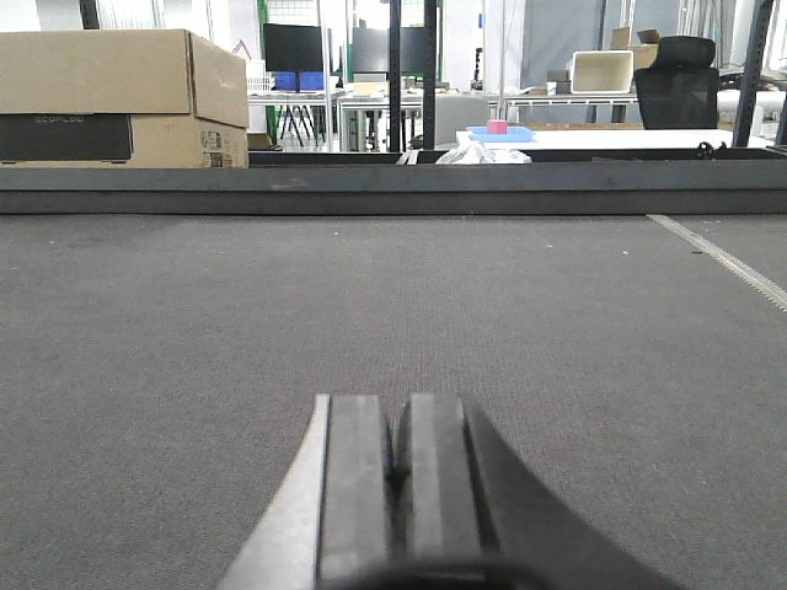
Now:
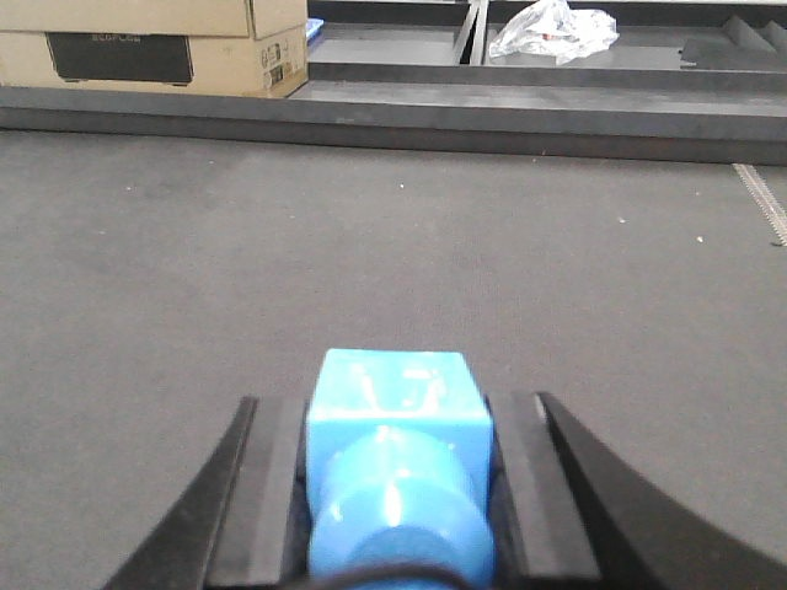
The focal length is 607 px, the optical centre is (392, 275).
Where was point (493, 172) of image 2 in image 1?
[425, 224]
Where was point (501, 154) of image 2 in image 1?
[432, 214]
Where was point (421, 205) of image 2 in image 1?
[354, 244]
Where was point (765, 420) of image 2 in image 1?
[713, 354]
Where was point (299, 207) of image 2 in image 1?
[230, 248]
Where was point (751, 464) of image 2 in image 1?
[706, 382]
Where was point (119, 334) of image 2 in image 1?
[15, 330]
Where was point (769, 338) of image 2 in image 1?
[704, 305]
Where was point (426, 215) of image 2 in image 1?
[359, 249]
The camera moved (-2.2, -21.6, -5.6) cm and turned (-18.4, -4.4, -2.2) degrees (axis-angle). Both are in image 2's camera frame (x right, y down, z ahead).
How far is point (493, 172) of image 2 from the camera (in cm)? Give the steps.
Same point in image 1: (425, 224)
Lens distortion: small
Corrected for the turn = (425, 224) rotated by (18.4, 4.4, 2.2) degrees = (483, 16)
Shift in y = 16 - 172 = -156 px
Pixels from centre = 16 - 275 = -259 px
Depth = (focal length * move down - pixels from centre * move ahead) / shift = (607 * (-21.6) - (-259) * (-5.6)) / (-156) = (-13111.2 - 1450.4) / (-156) = -14561.6 / (-156) = 93.3 cm
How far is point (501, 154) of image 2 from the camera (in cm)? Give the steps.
Same point in image 1: (432, 214)
Lens distortion: small
Corrected for the turn = (432, 214) rotated by (18.4, 4.4, 2.2) degrees = (492, 4)
Shift in y = 4 - 154 = -150 px
Pixels from centre = 4 - 275 = -271 px
Depth = (focal length * move down - pixels from centre * move ahead) / shift = (607 * (-21.6) - (-271) * (-5.6)) / (-150) = (-13111.2 - 1517.6) / (-150) = -14628.8 / (-150) = 97.5 cm
